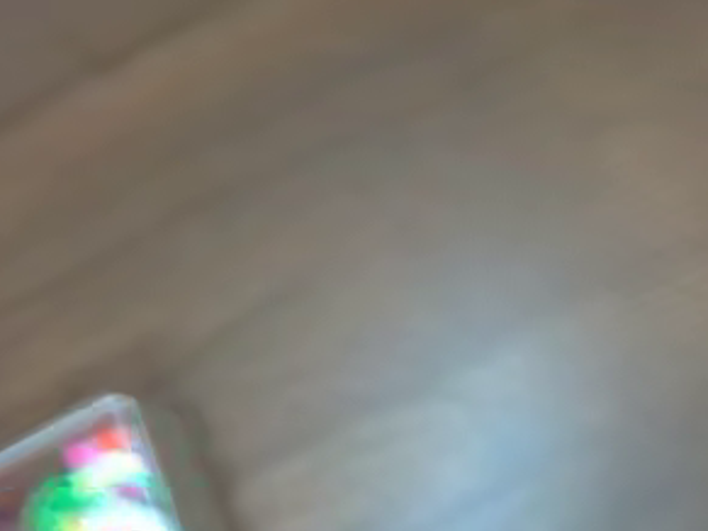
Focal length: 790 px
Checking the point at (675, 278) against the point at (96, 183), the one with less depth is the point at (675, 278).
The camera sees the point at (653, 132) at a depth of 53.4 cm.
Measured from the camera, the point at (237, 351) is 55.9 cm away.
The segment joining the point at (273, 186) and the point at (96, 183) has a length of 14.5 cm.
As the crow flies, the point at (706, 342) to the point at (237, 351) is 31.4 cm.
